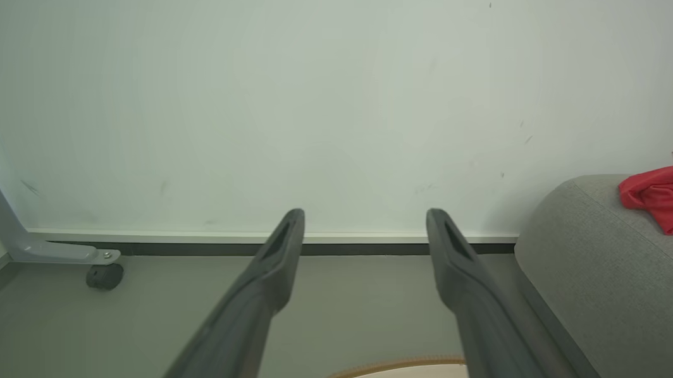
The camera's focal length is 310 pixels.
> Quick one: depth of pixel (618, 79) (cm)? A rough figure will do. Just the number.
61
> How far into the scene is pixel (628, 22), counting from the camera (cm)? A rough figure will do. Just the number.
55
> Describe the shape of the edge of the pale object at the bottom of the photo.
Its visible edge is curved, like part of a circle or oval.
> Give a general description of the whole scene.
Two grey gripper fingers reach over a grey floor towards a plain, lightly scuffed pale wall. A rounded grey upholstered piece with red fabric on it is on the right, and a metal leg with a dark caster wheel is on the left. Part of a pale object with a tan rim shows at the bottom.
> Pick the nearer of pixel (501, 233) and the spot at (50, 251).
spot at (50, 251)
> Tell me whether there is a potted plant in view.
No, there isn't.
